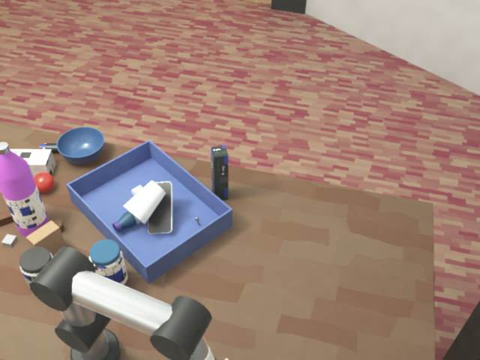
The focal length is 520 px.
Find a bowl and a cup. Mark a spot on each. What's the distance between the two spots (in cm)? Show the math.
Bowl: at (81, 145), depth ~ 176.7 cm
Cup: at (145, 202), depth ~ 144.6 cm
Offset in the image plane ~ 32.8 cm
Depth offset = 176.7 - 144.6 = 32.1 cm
Straight-line distance = sqrt(offset in the image plane**2 + depth offset**2) = sqrt(32.8**2 + 32.1**2) = 45.9 cm
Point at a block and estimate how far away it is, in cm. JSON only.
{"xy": [10, 241], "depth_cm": 147.2}
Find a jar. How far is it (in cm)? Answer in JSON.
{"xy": [109, 260], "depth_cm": 129.2}
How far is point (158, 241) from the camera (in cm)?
149.8
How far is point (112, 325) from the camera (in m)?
1.31
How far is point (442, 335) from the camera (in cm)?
224.0
